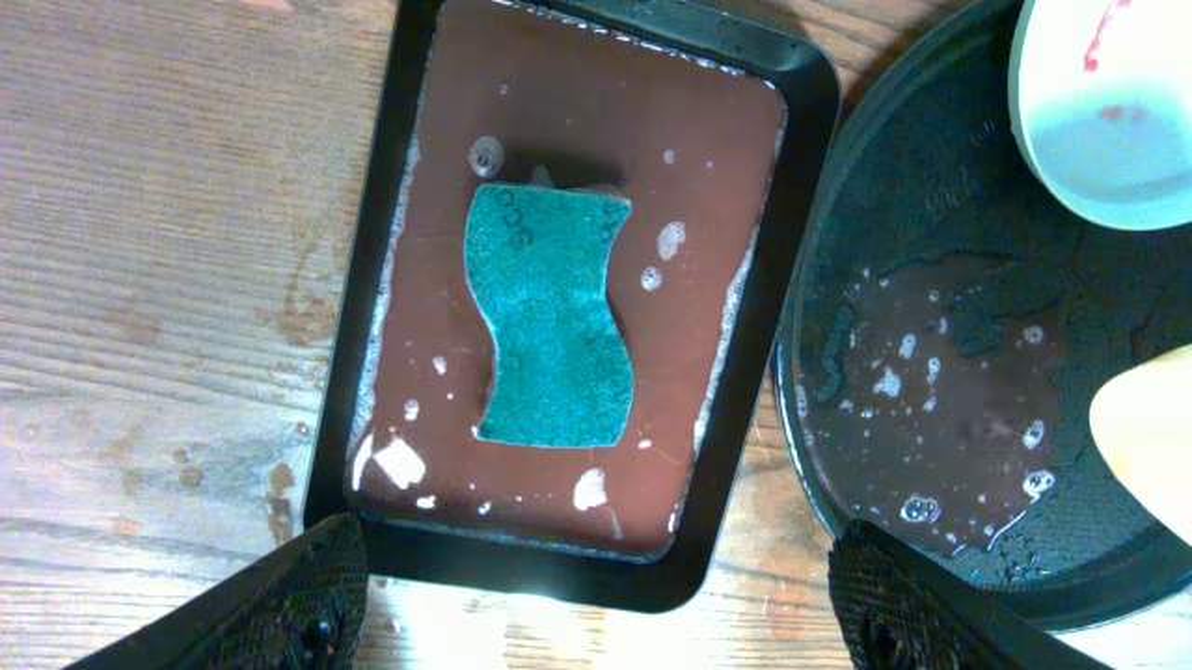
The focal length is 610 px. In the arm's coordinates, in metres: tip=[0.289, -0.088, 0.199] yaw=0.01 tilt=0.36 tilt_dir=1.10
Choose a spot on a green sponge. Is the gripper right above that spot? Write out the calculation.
Green sponge: at (546, 319)
Going straight down, the gripper lands at: (529, 353)
Offset right in the picture ≈ 0.007 m
Offset up in the picture ≈ 0.016 m
Picture right, in the arm's axes = (cos(yaw), sin(yaw)) = (cos(0.01), sin(0.01)) = (1.000, 0.010)
Picture up, in the arm's axes = (-sin(yaw), cos(yaw)) = (-0.010, 1.000)
Move = offset right · picture right + offset up · picture up = 0.007 · (1.000, 0.010) + 0.016 · (-0.010, 1.000) = (0.007, 0.016) m
New position = tip + move = (0.289, -0.088) + (0.007, 0.016) = (0.296, -0.072) m
Length of the move = √(0.007² + 0.016²) = 0.017 m
Lined up (within 0.02 m)? 0.017 < 0.02, so yes
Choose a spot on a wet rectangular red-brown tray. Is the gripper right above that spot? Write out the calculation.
Wet rectangular red-brown tray: at (373, 354)
Going straight down, the gripper lands at: (529, 353)
Offset right in the picture ≈ -0.073 m
Offset up in the picture ≈ -0.003 m
Picture right, in the arm's axes = (cos(yaw), sin(yaw)) = (cos(0.01), sin(0.01)) = (1.000, 0.010)
Picture up, in the arm's axes = (-sin(yaw), cos(yaw)) = (-0.010, 1.000)
Move = offset right · picture right + offset up · picture up = -0.073 · (1.000, 0.010) + (-0.003) · (-0.010, 1.000) = (-0.073, -0.004) m
New position = tip + move = (0.289, -0.088) + (-0.073, -0.004) = (0.216, -0.092) m
Length of the move = √((-0.073)² + (-0.004)²) = 0.073 m
Lined up (within 0.02 m)? 0.073 ≥ 0.02, so no
